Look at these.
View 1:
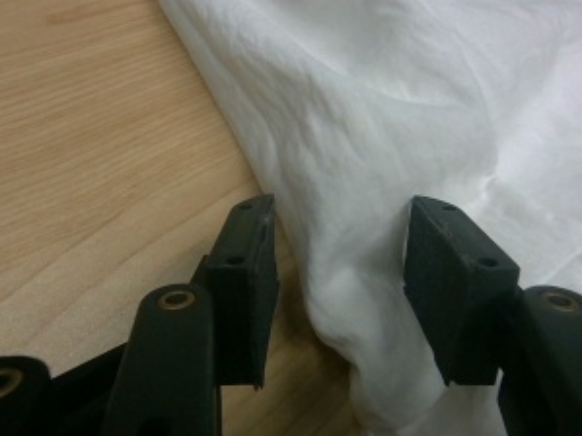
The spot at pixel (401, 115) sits 11.4 cm from the camera.
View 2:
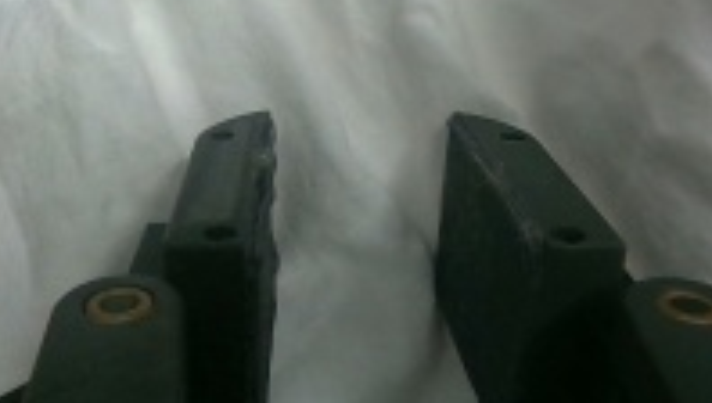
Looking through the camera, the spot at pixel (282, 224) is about 10.0 cm away.
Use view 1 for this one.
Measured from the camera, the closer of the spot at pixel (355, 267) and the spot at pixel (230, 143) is the spot at pixel (355, 267).
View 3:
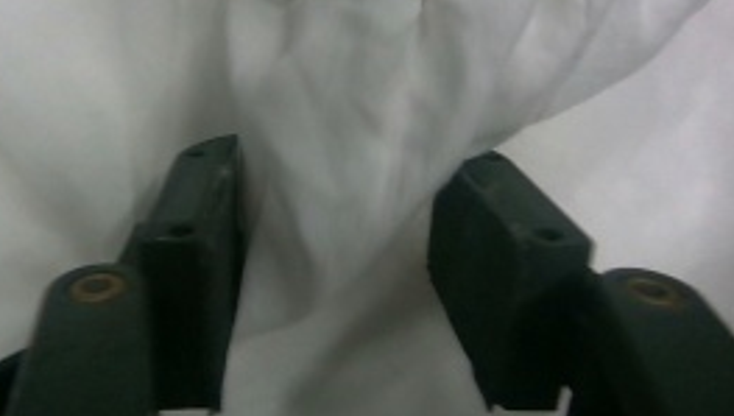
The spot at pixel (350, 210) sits 9.0 cm from the camera.
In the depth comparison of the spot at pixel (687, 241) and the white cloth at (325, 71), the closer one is the white cloth at (325, 71).
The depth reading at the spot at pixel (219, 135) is 10.6 cm.
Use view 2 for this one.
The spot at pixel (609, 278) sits 7.4 cm from the camera.
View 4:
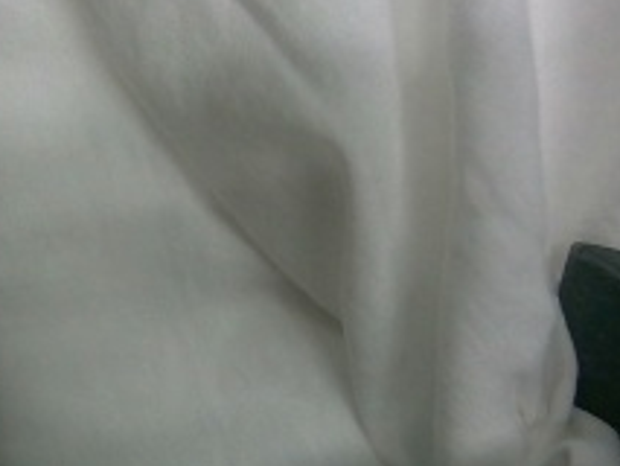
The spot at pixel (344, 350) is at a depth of 9.3 cm.
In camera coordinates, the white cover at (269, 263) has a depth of 9.7 cm.
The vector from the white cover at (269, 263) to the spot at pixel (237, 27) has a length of 3.6 cm.
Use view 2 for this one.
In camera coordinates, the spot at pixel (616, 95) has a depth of 11.2 cm.
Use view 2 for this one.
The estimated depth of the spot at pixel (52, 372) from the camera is 6.1 cm.
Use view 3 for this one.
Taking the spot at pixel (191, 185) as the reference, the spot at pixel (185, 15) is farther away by 2.9 cm.
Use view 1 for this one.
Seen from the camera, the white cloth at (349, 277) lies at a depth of 9.8 cm.
